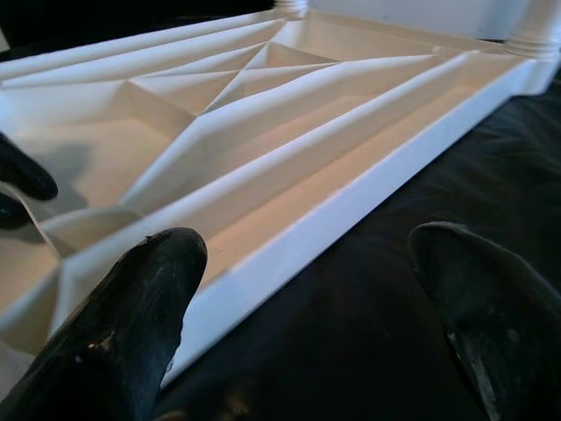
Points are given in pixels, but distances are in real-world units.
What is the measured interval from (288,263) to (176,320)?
83 millimetres

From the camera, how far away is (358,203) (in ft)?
0.608

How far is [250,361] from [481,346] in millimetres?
87

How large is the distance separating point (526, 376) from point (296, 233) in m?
0.102

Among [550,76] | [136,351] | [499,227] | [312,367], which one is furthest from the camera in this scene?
[550,76]

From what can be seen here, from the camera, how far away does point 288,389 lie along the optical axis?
0.406 ft

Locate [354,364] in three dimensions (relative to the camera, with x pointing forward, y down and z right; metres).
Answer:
(0.129, 0.058, 0.027)

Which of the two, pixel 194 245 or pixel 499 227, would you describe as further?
pixel 499 227

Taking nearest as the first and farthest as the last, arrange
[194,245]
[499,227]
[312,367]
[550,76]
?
[194,245], [312,367], [499,227], [550,76]

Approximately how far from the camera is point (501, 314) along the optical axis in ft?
0.217

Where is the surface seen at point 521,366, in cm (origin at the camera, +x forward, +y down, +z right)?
(6.1, 2.8, 4.2)

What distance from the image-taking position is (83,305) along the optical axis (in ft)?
0.216

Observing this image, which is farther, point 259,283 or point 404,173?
point 404,173

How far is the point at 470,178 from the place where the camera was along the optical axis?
0.744 ft

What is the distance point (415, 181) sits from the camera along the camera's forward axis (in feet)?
0.753

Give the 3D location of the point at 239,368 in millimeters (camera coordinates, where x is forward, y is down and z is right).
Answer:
(131, 60, -15)

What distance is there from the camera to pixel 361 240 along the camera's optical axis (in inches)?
7.34

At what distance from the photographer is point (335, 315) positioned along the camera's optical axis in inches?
5.84

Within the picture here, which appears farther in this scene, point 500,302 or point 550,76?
point 550,76

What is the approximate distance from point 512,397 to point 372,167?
0.441ft

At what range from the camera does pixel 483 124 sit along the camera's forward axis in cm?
29.0

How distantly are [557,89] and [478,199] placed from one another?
9.30 inches

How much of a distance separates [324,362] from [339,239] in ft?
0.232
